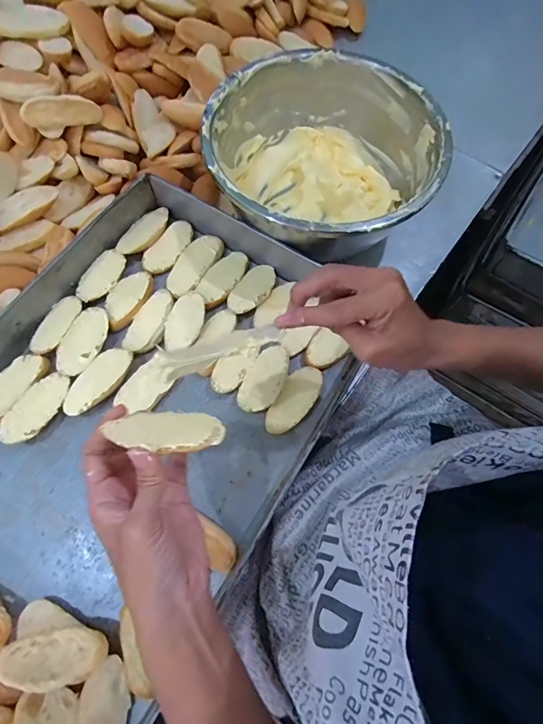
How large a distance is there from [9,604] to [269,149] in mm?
642

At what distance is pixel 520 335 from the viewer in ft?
1.124

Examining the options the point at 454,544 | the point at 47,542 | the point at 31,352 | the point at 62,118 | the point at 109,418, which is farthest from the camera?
the point at 62,118

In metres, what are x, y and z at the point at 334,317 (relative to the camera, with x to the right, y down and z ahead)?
(0.048, -0.034, 0.291)

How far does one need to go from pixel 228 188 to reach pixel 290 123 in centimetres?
24.1

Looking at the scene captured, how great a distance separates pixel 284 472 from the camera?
0.425m

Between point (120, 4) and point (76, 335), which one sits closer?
point (76, 335)

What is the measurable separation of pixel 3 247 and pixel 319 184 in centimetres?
41.9

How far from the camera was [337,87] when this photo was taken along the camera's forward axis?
527 millimetres

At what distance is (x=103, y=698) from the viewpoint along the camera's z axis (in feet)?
1.112

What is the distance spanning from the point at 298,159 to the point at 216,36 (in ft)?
0.702

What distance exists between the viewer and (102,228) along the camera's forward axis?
0.485 metres

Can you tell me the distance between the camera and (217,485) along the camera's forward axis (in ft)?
1.392

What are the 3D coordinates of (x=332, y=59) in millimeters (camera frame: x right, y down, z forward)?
(79, -393, 497)

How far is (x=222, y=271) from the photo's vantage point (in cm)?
49.5

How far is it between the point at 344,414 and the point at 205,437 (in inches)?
10.81

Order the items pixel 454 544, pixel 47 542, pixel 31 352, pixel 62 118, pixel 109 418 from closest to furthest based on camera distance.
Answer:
pixel 454 544
pixel 109 418
pixel 47 542
pixel 31 352
pixel 62 118

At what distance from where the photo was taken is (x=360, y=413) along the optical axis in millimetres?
490

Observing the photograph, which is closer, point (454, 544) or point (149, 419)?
point (454, 544)

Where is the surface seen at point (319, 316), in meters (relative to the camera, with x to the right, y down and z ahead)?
(0.037, -0.035, 0.292)

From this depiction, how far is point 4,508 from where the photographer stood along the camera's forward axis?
0.410 meters

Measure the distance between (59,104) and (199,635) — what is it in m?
0.612
